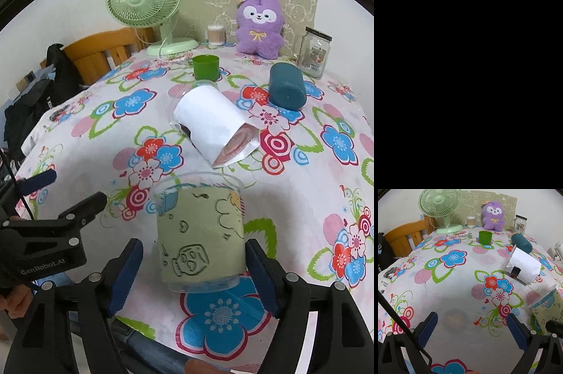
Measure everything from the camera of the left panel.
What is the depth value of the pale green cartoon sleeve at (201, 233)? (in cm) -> It's about 10 cm away.
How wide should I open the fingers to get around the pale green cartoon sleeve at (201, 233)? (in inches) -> That'd be about 2 in.
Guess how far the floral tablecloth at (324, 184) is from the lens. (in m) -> About 0.18 m.
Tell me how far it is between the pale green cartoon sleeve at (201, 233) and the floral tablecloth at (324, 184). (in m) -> About 0.18 m, straight-line.
